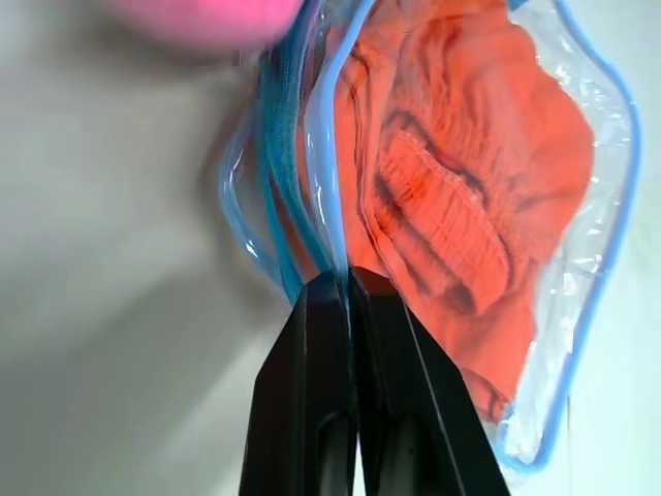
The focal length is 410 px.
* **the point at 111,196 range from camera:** 108 mm
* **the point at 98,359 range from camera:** 100 mm
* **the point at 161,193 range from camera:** 115 mm
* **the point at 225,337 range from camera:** 119 mm
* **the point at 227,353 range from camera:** 118 mm
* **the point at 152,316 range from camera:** 109 mm
